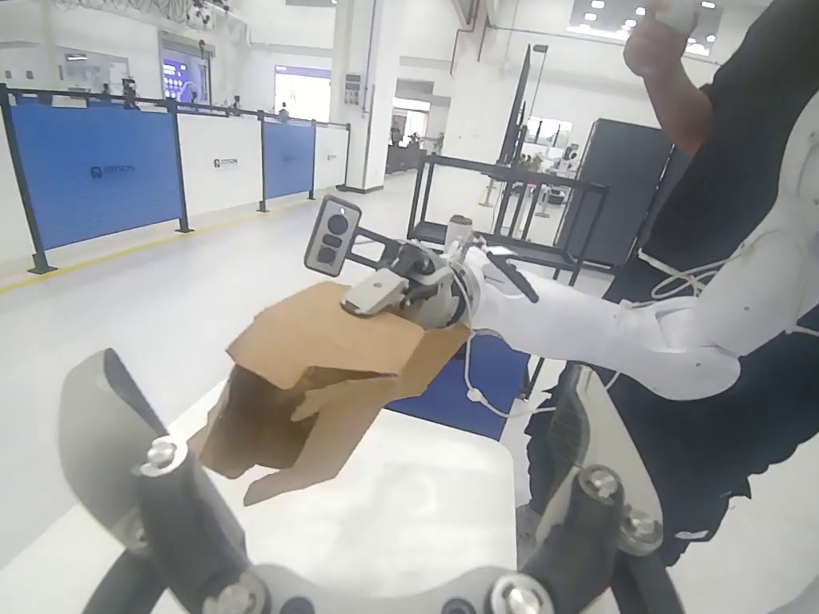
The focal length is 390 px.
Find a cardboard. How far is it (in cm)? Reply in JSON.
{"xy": [316, 371], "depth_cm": 17.5}
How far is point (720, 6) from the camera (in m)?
4.477
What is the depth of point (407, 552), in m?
0.517
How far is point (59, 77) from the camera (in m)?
4.201
